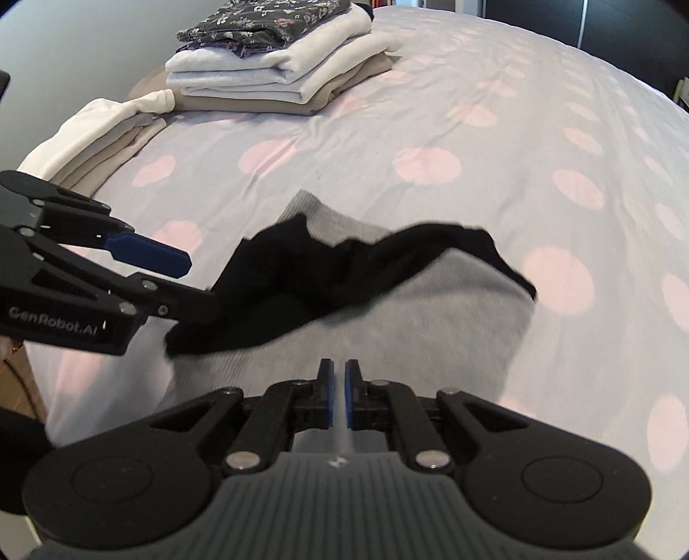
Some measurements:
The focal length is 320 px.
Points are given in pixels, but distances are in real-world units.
1. Any idea how far the spot at pixel (565, 104) is from the spot at pixel (419, 367)?
It's about 57.7cm.
2. Any idea how far the spot at pixel (441, 415) is from the spot at pixel (403, 105)?
It's about 43.0cm.
3. Any idea how far the spot at pixel (444, 323) is from the spot at pixel (249, 492)?
It's about 15.3cm.
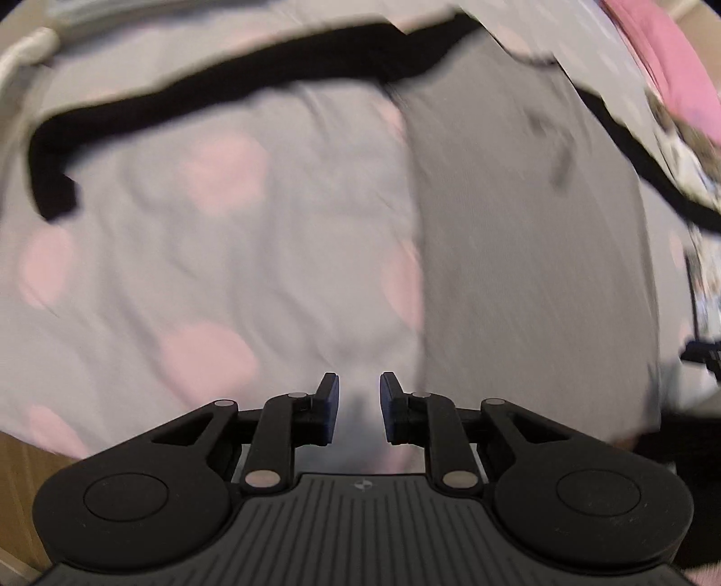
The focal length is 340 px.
4. Any idea how far the spot at pixel (511, 283) is from the spot at pixel (490, 326)?
It's about 4.3cm.
5. Any idea how far the spot at pixel (136, 326) is from the spot at pixel (418, 463)?
It's about 22.6cm.
6. Any idea how far the spot at pixel (551, 327) is from the spot at pixel (559, 313)?
It's about 1.8cm.
